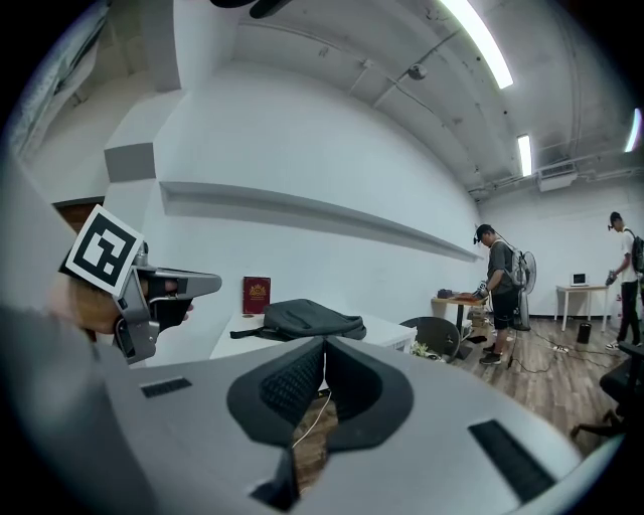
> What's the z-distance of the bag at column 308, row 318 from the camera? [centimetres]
approximately 63.4cm
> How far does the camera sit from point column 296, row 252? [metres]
approximately 1.004m
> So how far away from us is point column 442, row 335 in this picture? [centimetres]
approximately 95.4cm
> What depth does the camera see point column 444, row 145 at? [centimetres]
approximately 168.1cm
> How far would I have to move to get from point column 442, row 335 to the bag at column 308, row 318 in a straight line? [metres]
approximately 1.108m
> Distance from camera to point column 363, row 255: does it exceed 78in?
nope
